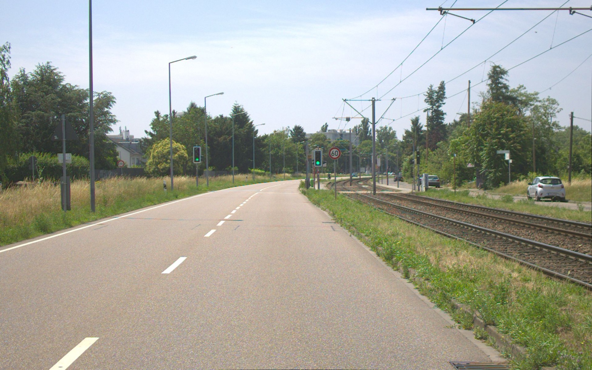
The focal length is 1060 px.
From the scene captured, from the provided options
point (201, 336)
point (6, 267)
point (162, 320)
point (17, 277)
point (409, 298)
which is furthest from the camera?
point (6, 267)

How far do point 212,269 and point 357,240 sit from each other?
8.03m

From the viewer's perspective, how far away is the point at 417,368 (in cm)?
838

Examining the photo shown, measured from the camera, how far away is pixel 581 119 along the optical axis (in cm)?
7250

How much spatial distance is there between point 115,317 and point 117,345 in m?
1.80

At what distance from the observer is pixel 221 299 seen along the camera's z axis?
41.9 feet

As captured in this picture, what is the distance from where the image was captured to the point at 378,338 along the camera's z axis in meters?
9.87

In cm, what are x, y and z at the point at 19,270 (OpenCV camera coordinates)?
(-426, 138, 1644)

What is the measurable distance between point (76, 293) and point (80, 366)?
17.4 ft

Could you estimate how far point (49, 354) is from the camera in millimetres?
8835

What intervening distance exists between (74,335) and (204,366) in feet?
6.46

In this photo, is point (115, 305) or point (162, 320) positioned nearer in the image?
point (162, 320)

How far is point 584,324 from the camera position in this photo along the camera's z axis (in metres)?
9.70

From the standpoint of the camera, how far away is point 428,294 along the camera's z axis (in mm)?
13335

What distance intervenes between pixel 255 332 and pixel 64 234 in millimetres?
16668

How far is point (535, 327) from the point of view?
30.7 ft

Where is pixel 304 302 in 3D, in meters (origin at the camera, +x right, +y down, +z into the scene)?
(0.12, 1.43, 12.51)

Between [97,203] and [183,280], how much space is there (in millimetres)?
24207

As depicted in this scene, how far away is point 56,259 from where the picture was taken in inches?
727

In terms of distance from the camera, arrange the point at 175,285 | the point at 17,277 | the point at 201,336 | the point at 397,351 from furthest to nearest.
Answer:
the point at 17,277 > the point at 175,285 > the point at 201,336 > the point at 397,351

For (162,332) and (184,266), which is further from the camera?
(184,266)

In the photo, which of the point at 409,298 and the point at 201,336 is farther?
the point at 409,298

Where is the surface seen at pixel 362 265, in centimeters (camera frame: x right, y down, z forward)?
(115, 140, 1781)
